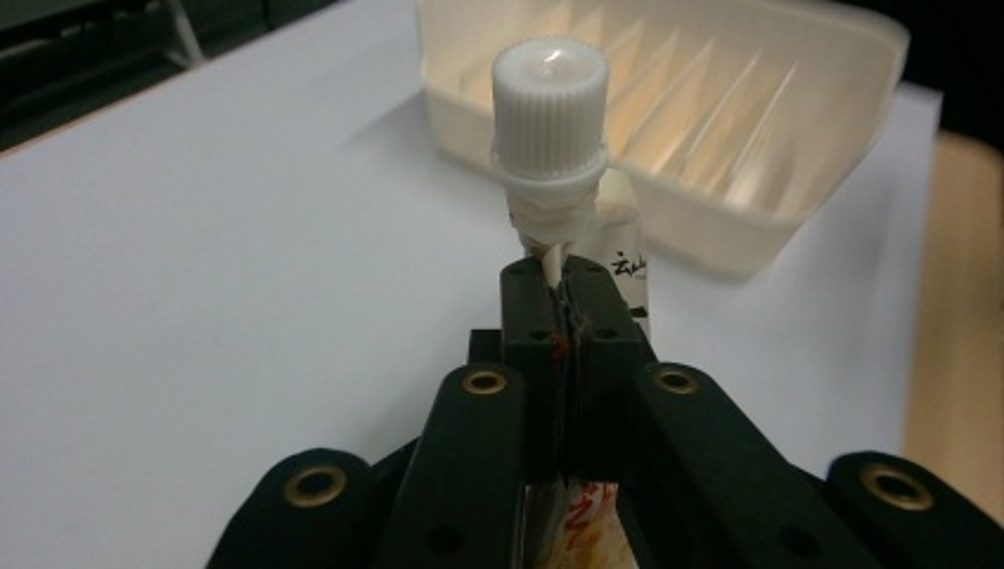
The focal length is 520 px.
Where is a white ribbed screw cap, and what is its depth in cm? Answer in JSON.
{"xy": [548, 72], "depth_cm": 7.0}
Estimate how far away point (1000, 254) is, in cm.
31.2
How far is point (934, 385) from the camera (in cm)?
25.0
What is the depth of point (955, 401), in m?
0.24
